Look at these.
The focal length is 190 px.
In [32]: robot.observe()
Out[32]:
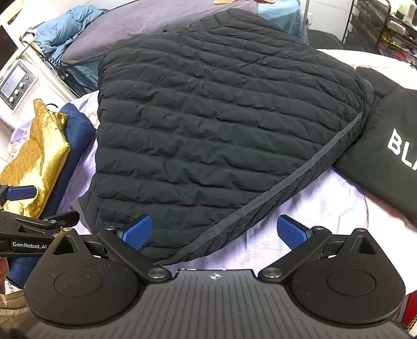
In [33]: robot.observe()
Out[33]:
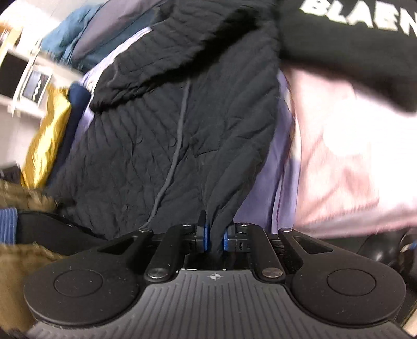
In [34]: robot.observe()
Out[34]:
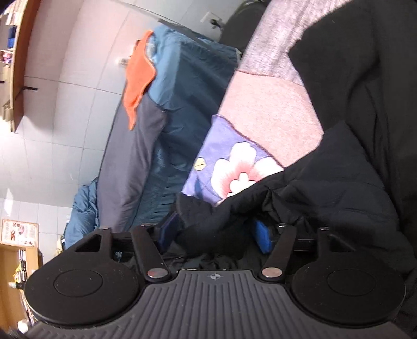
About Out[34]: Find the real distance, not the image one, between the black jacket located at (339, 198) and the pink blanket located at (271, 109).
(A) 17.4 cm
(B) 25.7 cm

(A) 17.4 cm

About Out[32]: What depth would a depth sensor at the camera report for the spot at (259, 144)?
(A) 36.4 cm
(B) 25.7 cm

(B) 25.7 cm

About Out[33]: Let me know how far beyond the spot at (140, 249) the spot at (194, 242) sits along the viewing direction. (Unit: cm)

2.2 cm.

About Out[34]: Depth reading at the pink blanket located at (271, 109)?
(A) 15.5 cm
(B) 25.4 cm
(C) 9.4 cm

(B) 25.4 cm

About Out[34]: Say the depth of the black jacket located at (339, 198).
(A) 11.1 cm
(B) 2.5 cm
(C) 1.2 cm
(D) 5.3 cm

(A) 11.1 cm

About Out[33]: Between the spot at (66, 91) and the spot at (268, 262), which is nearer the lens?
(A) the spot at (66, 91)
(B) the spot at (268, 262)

(B) the spot at (268, 262)

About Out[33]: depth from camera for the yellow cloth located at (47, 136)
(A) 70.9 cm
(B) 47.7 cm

(B) 47.7 cm

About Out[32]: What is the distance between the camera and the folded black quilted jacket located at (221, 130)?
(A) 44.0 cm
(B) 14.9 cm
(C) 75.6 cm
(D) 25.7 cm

(D) 25.7 cm

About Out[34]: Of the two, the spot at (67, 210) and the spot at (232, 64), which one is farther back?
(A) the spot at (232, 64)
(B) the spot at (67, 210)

(B) the spot at (67, 210)

